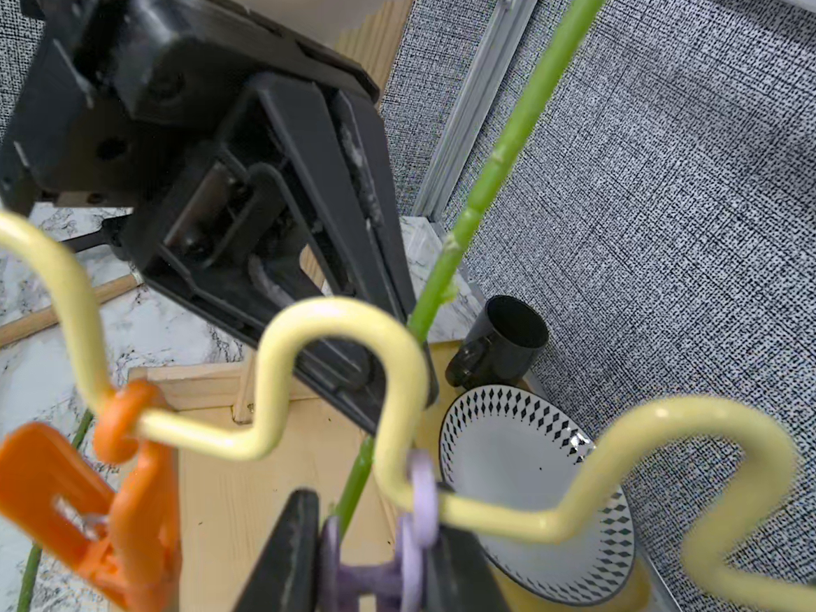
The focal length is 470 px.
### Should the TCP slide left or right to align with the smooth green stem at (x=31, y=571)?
Left

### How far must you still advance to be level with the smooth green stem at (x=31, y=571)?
About 5.7 in

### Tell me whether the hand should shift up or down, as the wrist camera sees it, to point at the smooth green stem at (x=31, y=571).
Down

